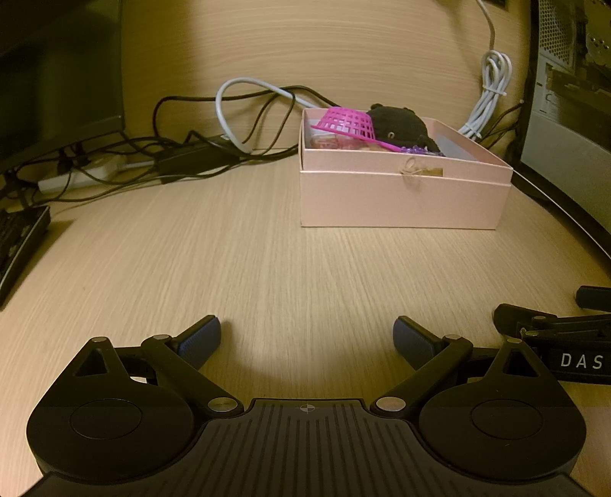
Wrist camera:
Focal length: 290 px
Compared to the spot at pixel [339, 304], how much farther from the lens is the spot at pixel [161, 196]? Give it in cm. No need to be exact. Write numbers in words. Twelve centimetres.
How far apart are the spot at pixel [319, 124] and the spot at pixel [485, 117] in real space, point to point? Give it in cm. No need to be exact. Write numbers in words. Twenty-seven centimetres.
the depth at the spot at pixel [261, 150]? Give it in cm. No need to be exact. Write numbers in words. Forty-one centimetres.
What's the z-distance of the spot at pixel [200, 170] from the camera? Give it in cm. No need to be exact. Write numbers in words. Thirty-five centimetres.
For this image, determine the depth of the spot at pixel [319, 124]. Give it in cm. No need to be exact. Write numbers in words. Twenty-nine centimetres.
